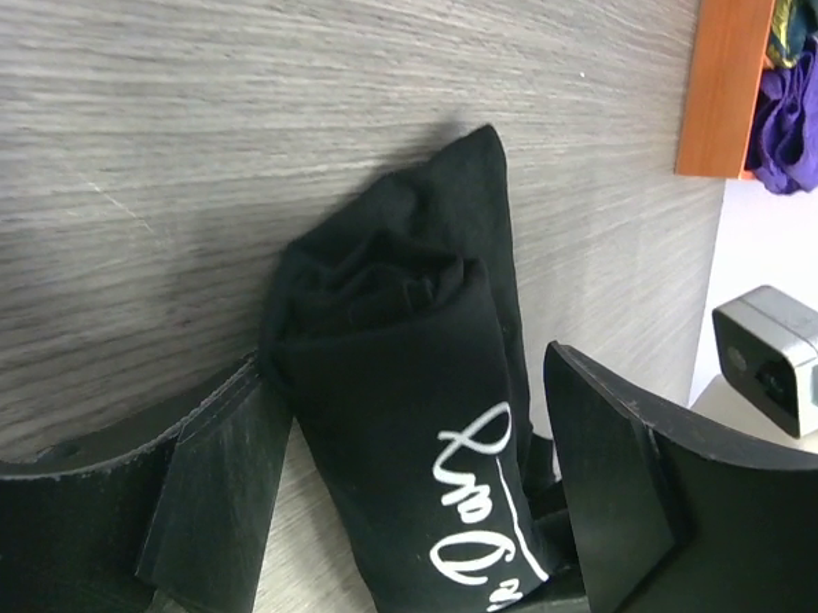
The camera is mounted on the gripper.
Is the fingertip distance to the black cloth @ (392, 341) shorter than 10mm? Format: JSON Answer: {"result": false}
